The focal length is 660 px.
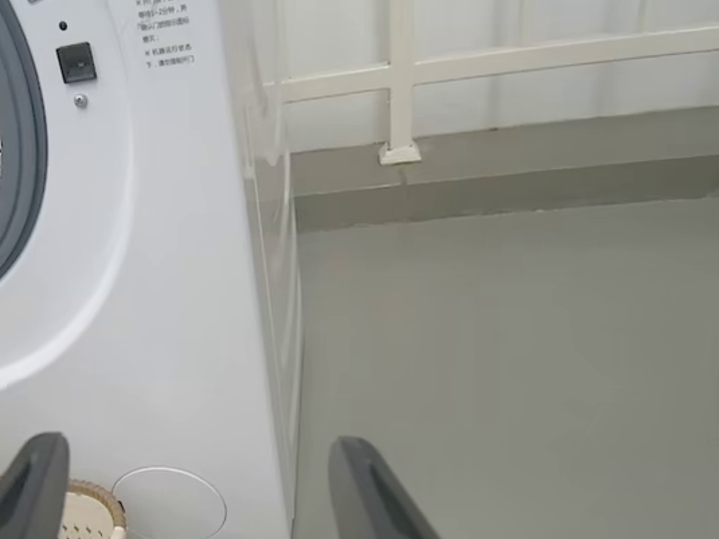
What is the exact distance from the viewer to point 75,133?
0.408 metres

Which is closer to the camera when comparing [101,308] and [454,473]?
[101,308]

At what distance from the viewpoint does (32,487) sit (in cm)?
7.4

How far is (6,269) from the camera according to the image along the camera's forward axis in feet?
1.499

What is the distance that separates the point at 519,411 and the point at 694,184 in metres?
0.636

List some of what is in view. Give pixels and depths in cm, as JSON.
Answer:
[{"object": "floor", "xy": [663, 401], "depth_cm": 79.3}]

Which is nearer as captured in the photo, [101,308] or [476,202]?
[101,308]

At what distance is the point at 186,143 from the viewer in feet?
1.322

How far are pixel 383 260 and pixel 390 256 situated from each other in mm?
21

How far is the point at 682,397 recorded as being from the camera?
0.801 meters

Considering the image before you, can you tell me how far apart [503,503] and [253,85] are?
17.58 inches

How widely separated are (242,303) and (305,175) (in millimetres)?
828

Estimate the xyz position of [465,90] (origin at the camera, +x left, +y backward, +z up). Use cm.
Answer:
(-17.9, -134.0, 31.7)

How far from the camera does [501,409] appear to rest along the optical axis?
2.592 ft

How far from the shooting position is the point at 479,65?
1.230 m

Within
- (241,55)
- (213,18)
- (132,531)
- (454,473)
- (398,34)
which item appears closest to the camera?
(213,18)

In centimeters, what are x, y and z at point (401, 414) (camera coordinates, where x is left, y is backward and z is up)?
(-4.6, -78.4, -16.6)

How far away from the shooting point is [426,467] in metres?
0.707
